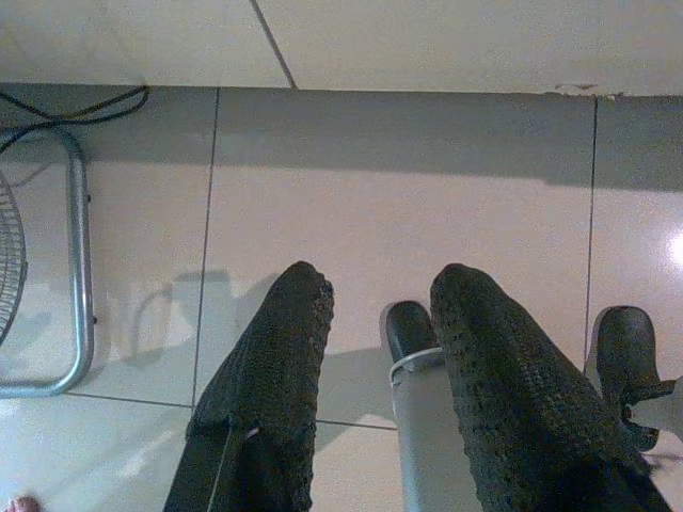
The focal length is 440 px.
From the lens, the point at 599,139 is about 0.633 metres away.
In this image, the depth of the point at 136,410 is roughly 0.708 metres.
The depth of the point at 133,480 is 0.708 metres.
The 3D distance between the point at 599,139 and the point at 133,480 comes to 0.903 metres.
